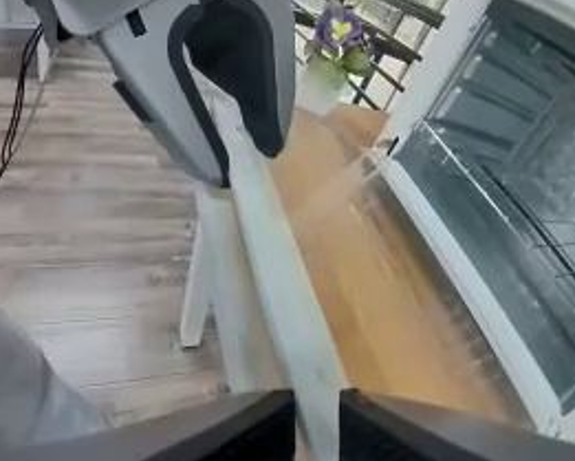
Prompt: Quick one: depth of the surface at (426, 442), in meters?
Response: Approximately 0.063m.

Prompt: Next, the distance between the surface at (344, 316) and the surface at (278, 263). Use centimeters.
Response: About 11.0cm apart.

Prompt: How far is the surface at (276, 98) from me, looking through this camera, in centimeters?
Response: Roughly 18.3cm.

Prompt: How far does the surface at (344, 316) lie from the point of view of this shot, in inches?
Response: Approximately 9.5in.

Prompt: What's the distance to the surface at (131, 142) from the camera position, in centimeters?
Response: Maybe 147.6cm.

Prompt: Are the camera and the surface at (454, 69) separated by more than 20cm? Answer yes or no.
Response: yes

